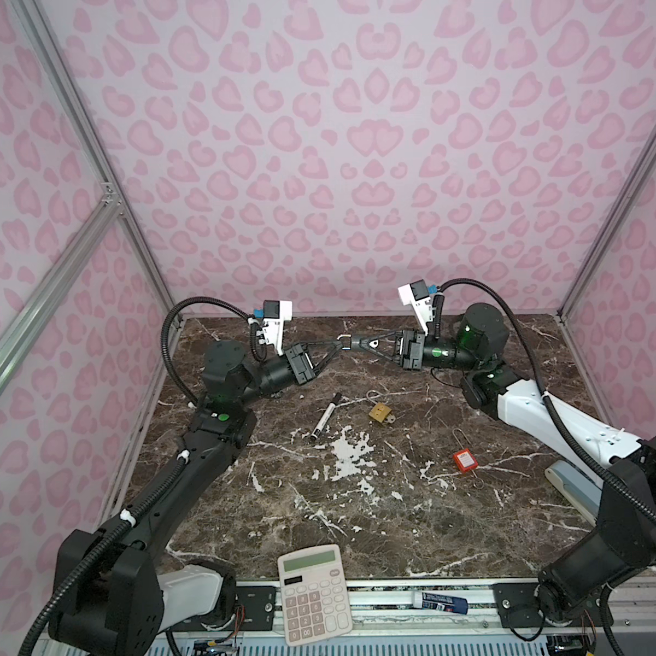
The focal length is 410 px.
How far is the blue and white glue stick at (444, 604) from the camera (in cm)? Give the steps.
Physical span ≈ 8.9 cm
Endpoints: (420, 600), (469, 607)
Apparent span = √((469 − 420)² + (607 − 600)²) = 49 px
Distance = focal length × physical span ÷ apparent span = 410 × 8.9 ÷ 49 = 74.5 cm
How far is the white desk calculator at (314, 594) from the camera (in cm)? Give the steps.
Physical span ≈ 11.8 cm
Endpoints: (281, 600), (346, 589)
Apparent span = √((346 − 281)² + (600 − 589)²) = 66 px
Distance = focal length × physical span ÷ apparent span = 410 × 11.8 ÷ 66 = 73.3 cm
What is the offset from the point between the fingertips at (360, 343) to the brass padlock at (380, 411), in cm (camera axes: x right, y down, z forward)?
5.8, 16.4, 30.4
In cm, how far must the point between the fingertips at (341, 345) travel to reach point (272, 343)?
11.7
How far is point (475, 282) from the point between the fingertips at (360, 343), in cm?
22.9
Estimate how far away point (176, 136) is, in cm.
87.7
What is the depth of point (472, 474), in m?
0.893
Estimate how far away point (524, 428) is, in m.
0.587
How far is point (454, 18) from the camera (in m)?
0.741
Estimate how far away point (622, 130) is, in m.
0.874
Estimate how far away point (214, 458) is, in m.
0.545
